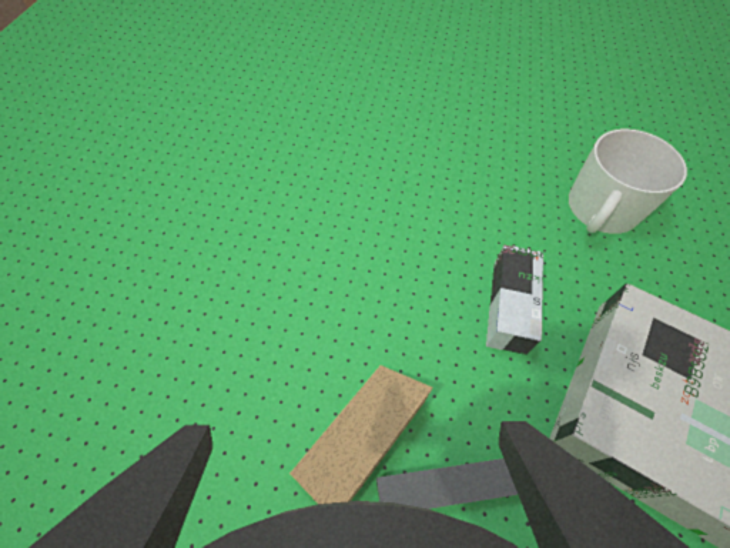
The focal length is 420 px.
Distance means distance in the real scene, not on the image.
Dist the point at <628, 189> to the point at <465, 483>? 29.4 centimeters
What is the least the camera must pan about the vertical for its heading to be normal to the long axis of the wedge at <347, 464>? 50°
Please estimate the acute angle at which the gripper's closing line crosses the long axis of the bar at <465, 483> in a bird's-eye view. 7°
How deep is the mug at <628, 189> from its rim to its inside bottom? 6.3 centimeters
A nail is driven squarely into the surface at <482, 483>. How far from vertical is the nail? 0°
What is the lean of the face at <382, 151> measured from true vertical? 90°
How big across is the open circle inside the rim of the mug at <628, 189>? 8.0 centimeters
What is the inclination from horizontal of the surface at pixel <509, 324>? 1°
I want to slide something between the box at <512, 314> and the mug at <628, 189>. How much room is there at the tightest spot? 6.2 centimeters
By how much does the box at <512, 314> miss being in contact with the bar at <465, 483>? 8.5 centimeters
